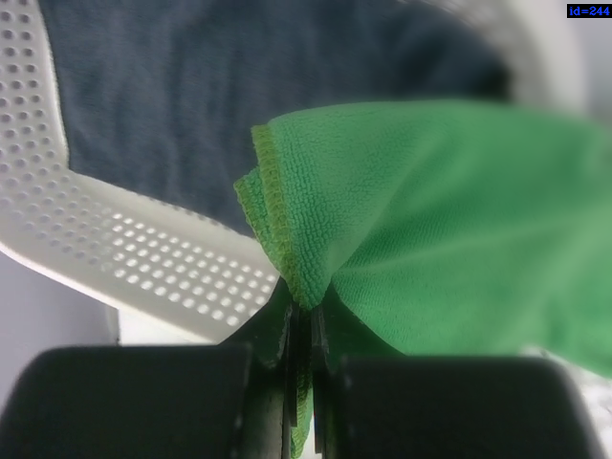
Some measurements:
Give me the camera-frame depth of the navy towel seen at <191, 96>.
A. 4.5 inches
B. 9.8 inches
B
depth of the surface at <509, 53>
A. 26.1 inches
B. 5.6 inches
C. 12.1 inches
B
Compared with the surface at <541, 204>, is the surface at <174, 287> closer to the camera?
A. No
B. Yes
A
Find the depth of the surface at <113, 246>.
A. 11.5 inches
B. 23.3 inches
A
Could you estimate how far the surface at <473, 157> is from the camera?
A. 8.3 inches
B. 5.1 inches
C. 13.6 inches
B
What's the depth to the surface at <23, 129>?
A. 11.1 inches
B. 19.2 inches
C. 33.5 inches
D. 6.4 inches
A
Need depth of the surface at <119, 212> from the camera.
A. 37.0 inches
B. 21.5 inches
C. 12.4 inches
C
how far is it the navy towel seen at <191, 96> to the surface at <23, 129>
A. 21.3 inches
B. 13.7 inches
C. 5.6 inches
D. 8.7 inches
C
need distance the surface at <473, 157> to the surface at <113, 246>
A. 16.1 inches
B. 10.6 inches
B
